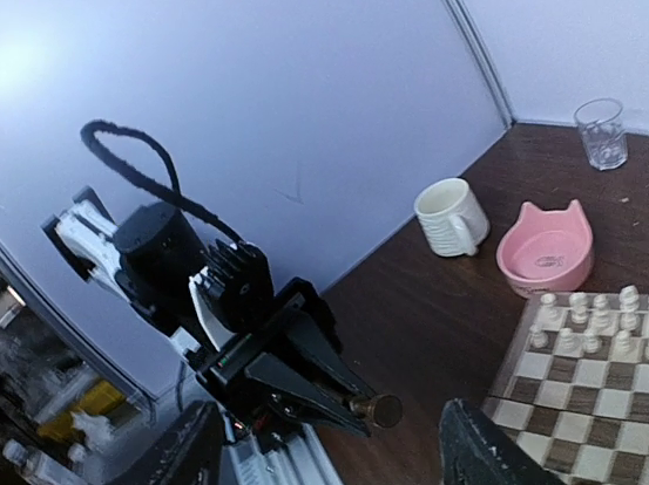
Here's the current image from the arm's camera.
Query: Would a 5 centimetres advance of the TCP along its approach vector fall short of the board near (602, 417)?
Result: Yep.
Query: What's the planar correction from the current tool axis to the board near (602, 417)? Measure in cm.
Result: Right 24.0 centimetres, then down 18.0 centimetres.
